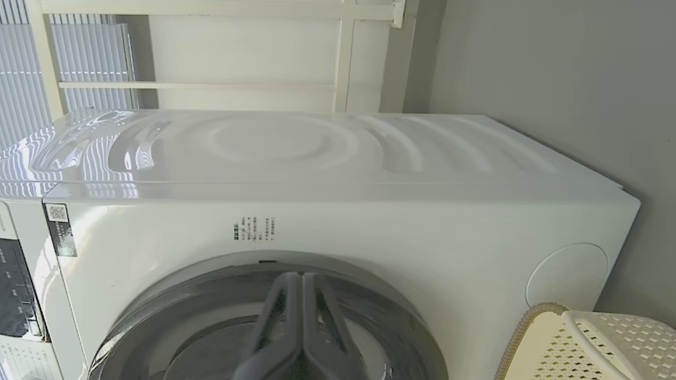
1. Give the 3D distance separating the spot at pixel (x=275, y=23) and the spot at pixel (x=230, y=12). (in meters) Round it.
approximately 0.12 m
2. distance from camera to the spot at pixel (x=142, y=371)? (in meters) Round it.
approximately 0.48 m
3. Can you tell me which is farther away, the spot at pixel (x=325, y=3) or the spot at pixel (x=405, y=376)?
the spot at pixel (x=325, y=3)
